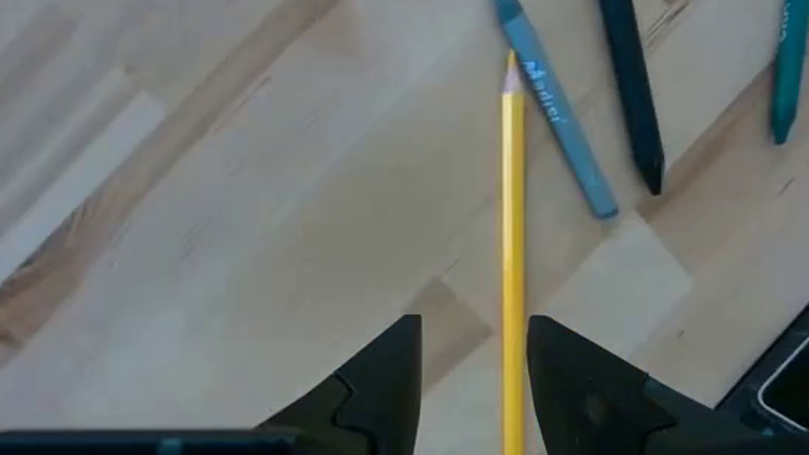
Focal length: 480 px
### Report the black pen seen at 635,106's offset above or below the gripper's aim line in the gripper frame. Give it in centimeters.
up by 5 centimetres

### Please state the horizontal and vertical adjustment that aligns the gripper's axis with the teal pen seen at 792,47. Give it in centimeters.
right by 12 centimetres; up by 7 centimetres

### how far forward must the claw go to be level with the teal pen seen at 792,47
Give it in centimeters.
approximately 10 centimetres

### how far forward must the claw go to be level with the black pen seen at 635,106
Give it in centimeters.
approximately 8 centimetres

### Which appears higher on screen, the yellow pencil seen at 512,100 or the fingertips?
the yellow pencil seen at 512,100

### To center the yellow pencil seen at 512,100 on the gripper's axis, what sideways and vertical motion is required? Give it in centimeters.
right by 1 centimetre / up by 5 centimetres

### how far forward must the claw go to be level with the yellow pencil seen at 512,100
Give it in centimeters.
approximately 7 centimetres

